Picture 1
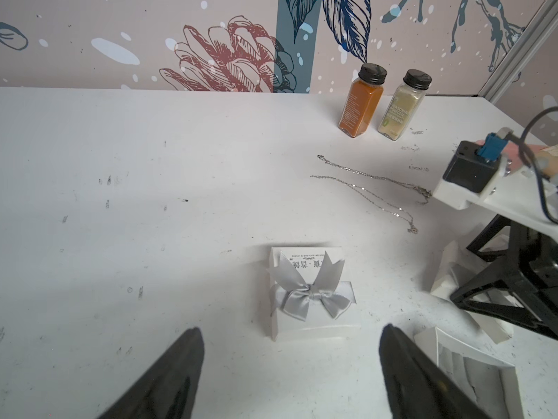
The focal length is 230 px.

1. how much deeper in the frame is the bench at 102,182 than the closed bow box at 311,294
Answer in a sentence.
The gap is 99 millimeters.
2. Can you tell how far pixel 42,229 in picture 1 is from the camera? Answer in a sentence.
It's roughly 258 millimeters from the lens.
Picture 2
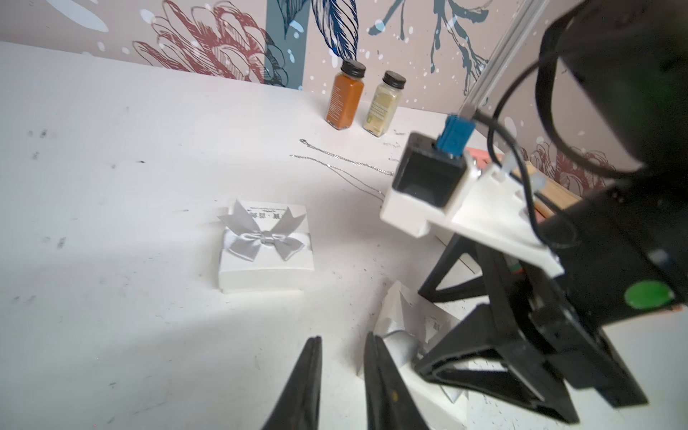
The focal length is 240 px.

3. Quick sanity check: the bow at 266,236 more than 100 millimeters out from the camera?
yep
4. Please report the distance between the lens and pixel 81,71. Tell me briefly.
Around 353 millimeters.
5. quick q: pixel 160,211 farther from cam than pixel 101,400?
yep
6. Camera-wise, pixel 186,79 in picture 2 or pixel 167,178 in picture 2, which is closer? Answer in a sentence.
That would be pixel 167,178 in picture 2.
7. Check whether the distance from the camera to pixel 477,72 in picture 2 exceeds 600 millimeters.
yep
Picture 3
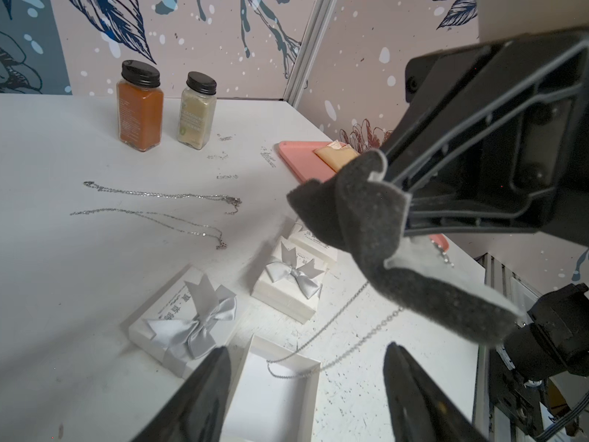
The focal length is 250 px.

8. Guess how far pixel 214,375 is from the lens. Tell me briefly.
82 millimeters from the camera.
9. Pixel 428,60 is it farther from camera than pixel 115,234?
nope
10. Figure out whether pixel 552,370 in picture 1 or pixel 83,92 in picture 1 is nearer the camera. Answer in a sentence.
Pixel 552,370 in picture 1 is nearer.
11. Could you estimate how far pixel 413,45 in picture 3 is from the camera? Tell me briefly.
Maybe 581 millimeters.
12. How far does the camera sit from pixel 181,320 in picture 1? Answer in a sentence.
It's roughly 221 millimeters from the lens.
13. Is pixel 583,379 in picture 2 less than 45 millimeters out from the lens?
nope
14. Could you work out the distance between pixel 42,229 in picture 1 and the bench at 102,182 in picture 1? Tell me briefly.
approx 73 millimeters
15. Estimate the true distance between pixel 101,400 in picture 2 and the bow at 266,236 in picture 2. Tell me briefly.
Estimated: 132 millimeters.
